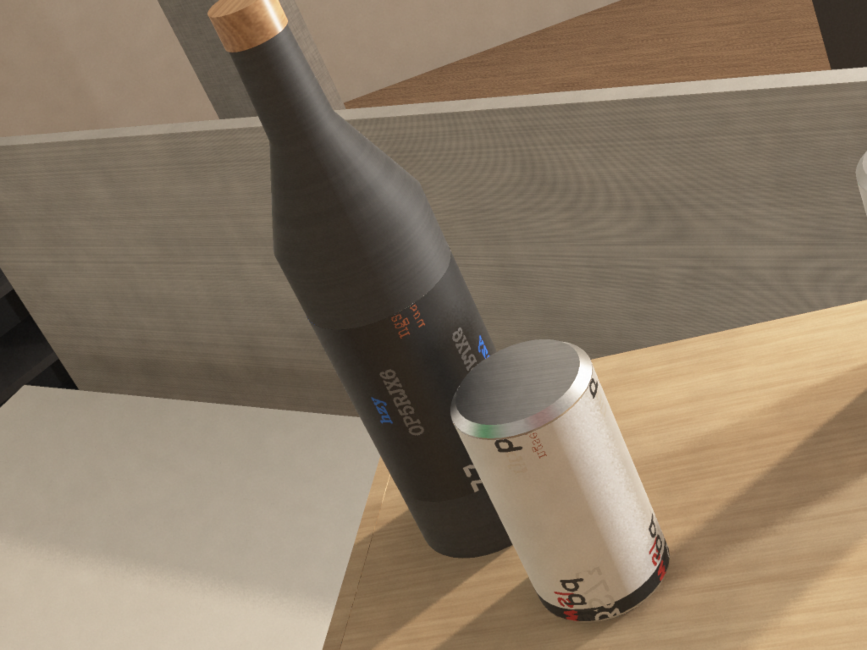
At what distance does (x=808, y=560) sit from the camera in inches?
26.33

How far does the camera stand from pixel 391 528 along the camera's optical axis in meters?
0.806

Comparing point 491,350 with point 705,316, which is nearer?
point 491,350

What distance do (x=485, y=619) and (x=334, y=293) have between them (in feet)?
0.580

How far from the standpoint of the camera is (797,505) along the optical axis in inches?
27.56

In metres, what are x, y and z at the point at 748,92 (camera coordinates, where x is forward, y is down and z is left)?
(1.125, -0.175, -0.237)

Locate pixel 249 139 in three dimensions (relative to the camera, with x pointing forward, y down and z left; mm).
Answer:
(1478, -184, 183)

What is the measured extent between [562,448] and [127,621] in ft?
2.959

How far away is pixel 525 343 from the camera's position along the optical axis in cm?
67.3

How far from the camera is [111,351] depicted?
6.245 ft

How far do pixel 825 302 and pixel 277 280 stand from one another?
0.627 m

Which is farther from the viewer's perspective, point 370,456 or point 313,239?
point 370,456

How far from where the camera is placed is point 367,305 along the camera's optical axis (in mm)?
678

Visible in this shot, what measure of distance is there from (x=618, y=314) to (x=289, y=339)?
455 millimetres

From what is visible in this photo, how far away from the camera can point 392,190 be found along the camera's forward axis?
2.204 ft

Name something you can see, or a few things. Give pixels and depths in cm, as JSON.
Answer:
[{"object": "can", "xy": [561, 479], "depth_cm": 63.9}]

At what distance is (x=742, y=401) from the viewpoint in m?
0.778

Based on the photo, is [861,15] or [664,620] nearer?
[664,620]
